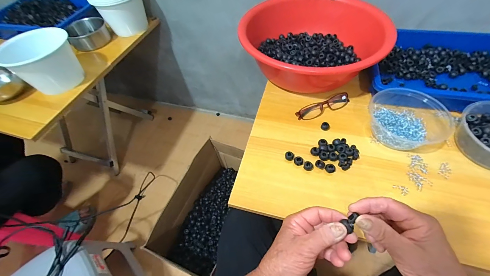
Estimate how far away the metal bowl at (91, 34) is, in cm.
74.3
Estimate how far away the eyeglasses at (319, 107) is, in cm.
50.7
